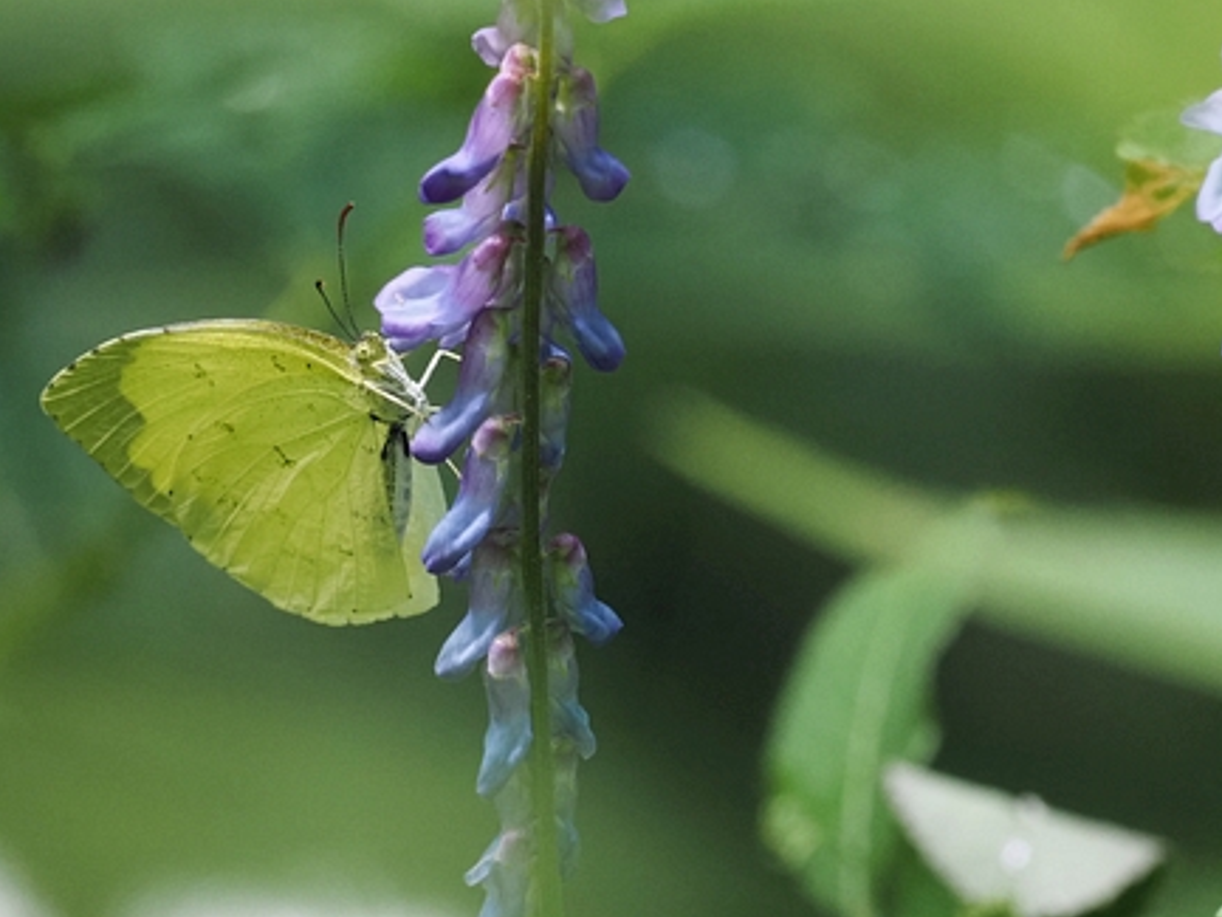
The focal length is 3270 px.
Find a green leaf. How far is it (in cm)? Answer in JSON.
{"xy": [853, 729], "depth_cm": 23.6}
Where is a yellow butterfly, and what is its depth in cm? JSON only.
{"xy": [269, 458], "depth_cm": 22.2}
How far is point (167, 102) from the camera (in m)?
0.306
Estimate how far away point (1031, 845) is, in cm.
23.3
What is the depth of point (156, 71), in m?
0.309
